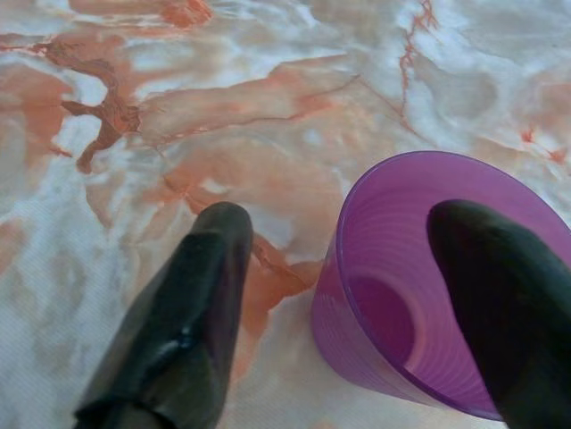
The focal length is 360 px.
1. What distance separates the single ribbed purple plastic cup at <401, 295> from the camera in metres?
0.181 m
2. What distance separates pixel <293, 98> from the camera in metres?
0.243 m
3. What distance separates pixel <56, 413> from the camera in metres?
0.139 m
